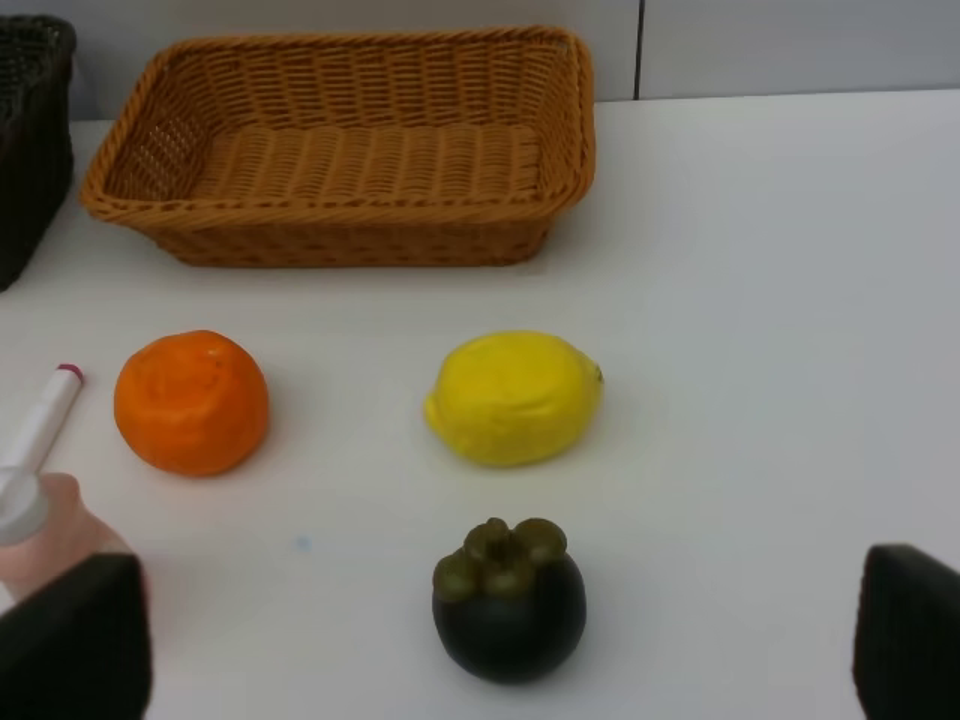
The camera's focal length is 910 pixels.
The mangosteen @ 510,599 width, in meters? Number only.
0.061

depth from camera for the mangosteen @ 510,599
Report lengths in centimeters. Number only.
35.6

